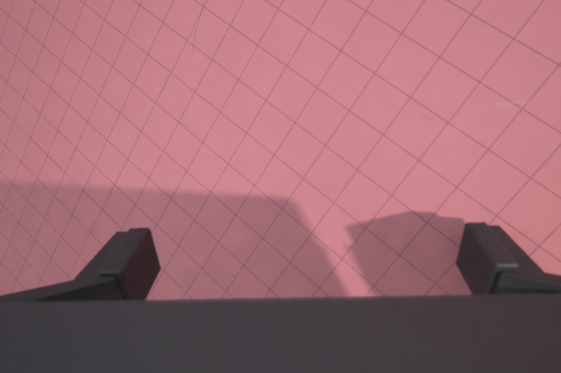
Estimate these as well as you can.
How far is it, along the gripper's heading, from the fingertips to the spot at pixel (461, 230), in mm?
8 millimeters.
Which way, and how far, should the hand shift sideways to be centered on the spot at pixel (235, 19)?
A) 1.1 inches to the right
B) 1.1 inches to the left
B) 1.1 inches to the left
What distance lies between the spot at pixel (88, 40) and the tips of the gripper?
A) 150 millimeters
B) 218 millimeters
A) 150 millimeters
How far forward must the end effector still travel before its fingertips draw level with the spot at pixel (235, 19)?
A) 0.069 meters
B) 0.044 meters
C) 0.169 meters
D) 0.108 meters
A) 0.069 meters
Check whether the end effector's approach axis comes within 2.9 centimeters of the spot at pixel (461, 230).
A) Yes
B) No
B) No
